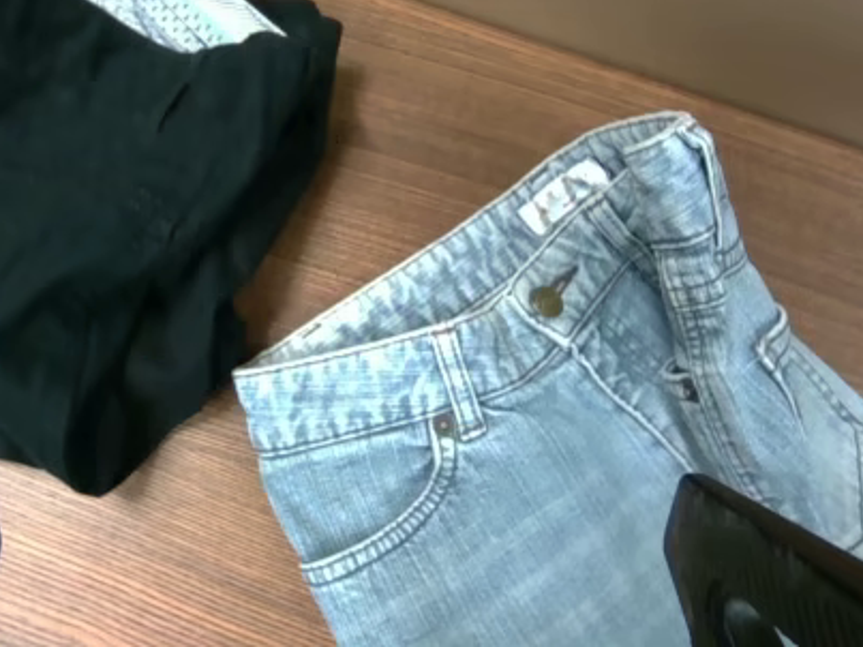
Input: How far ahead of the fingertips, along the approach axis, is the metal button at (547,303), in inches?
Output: about 8.9 inches
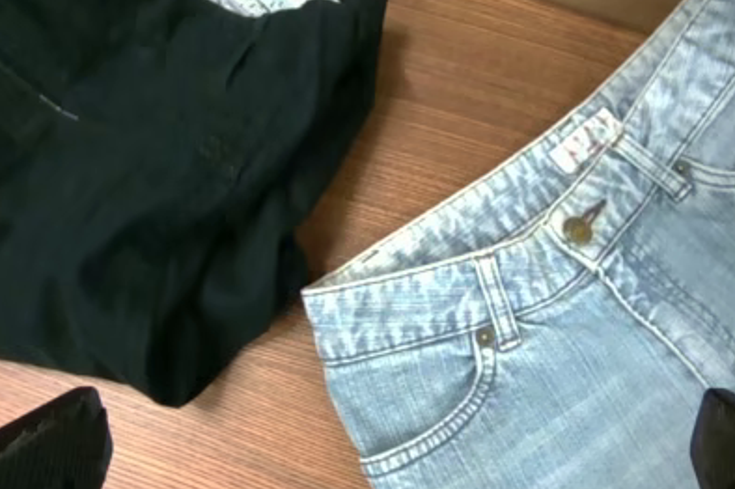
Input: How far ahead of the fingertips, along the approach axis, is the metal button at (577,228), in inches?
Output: about 9.3 inches
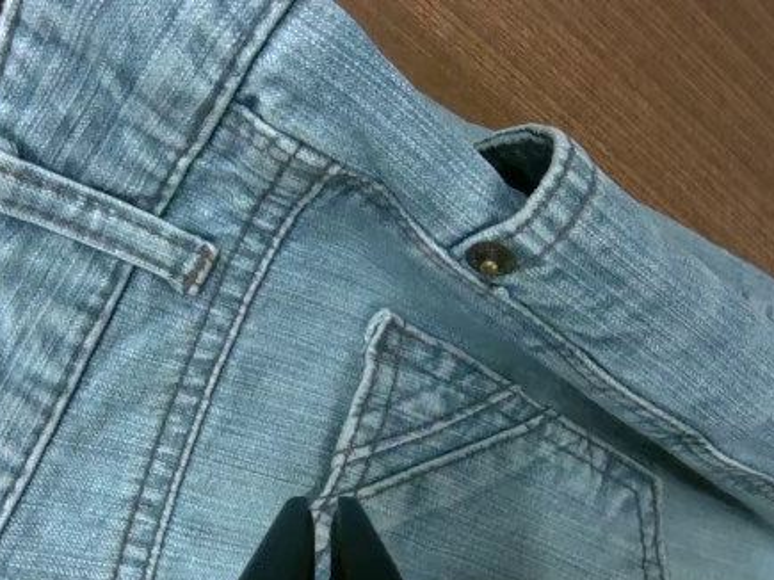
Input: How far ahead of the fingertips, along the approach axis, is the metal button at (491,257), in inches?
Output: about 2.2 inches
